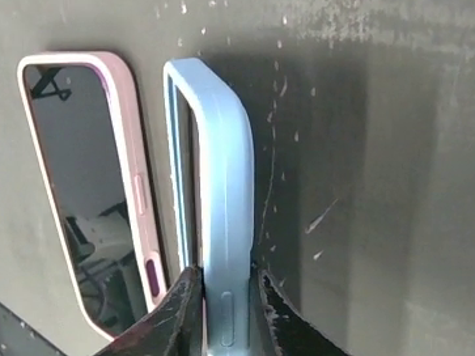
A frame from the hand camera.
Prompt: To move the pink-rimmed phone at column 80, row 94 toward the middle of the image, do I slide it right or left?
1) left
2) right
Response: 2

Prompt: With 12 o'clock as straight ahead, which is closer to the direction of the pink-rimmed phone at column 80, row 94 for a viewer in front of the camera looking back at it: 9 o'clock or 3 o'clock?
1) 9 o'clock
2) 3 o'clock
Response: 2

